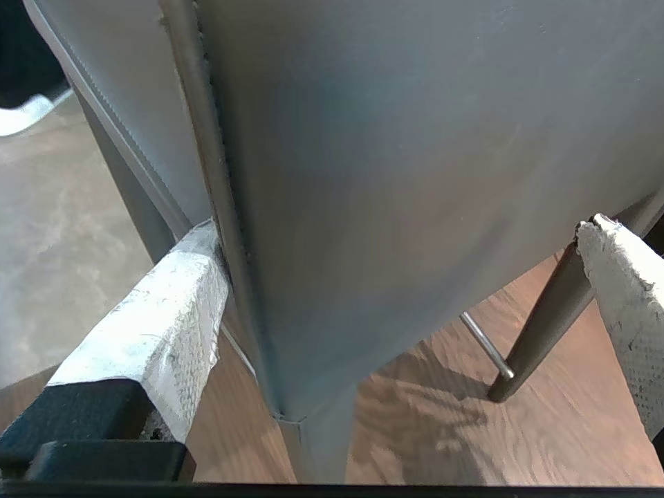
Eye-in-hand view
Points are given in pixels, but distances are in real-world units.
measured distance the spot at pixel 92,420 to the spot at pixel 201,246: 0.052 metres.
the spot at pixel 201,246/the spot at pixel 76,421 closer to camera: The spot at pixel 76,421.
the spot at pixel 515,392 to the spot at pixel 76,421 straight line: 0.811 metres.
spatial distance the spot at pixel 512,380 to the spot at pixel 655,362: 0.655 metres.
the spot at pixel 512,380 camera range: 0.674 metres.
